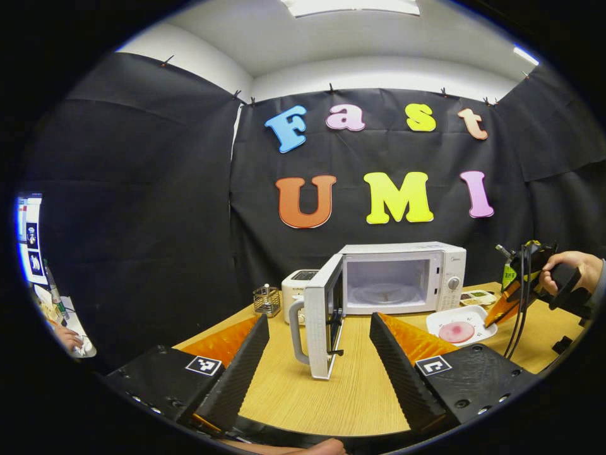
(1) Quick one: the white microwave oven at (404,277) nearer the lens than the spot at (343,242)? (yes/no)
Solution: Yes
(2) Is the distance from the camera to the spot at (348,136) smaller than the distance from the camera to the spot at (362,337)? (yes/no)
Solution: No
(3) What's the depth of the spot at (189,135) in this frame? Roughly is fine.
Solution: 80 centimeters
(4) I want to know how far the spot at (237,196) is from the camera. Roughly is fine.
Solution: 104 centimeters
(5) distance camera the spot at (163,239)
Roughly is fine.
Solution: 71 centimeters
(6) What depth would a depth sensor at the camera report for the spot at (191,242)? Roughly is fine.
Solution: 82 centimeters
